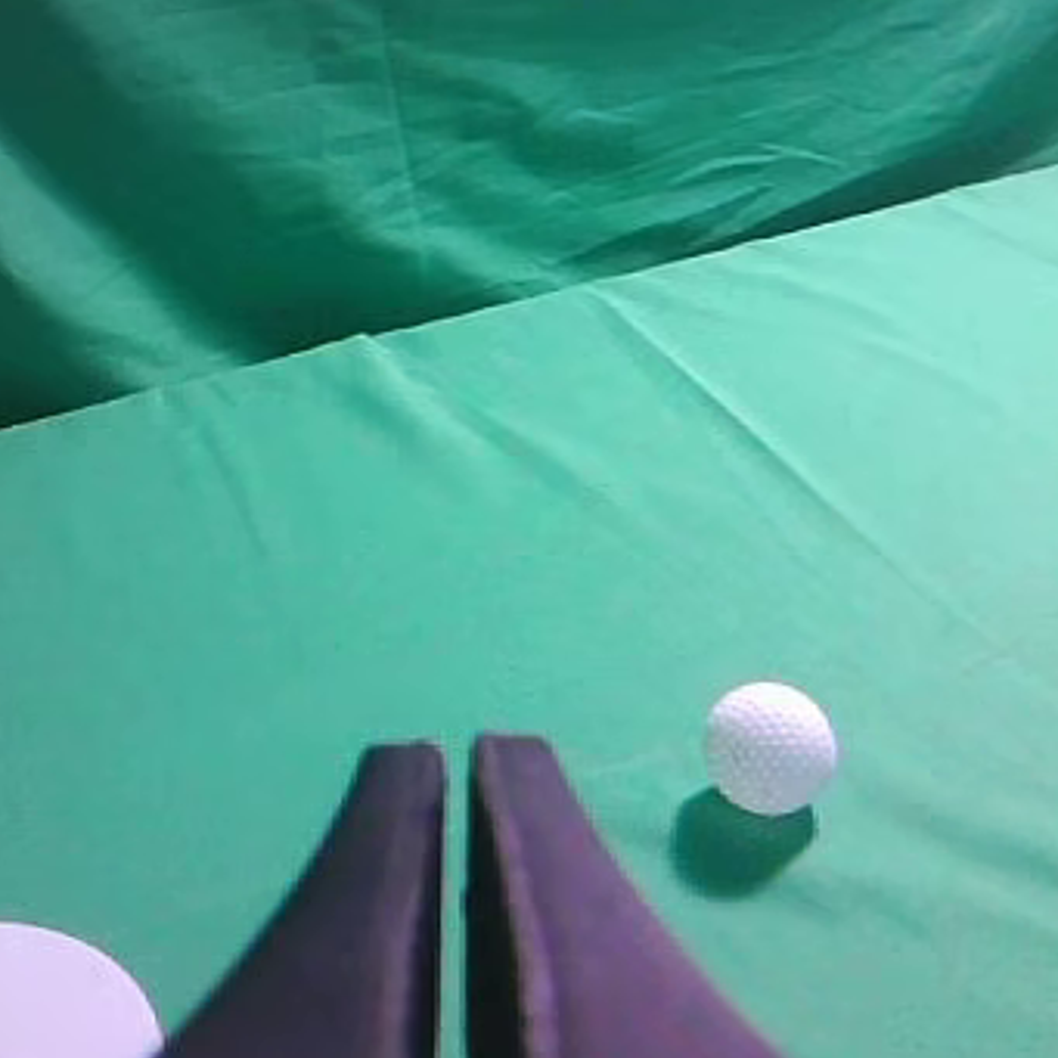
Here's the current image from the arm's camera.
In the real world, how wide is the ball at (767, 746)? I need it in centimeters.
approximately 3.9 centimeters
Camera distance of the ball at (767, 746)? I need it in centimeters.
approximately 46.1 centimeters
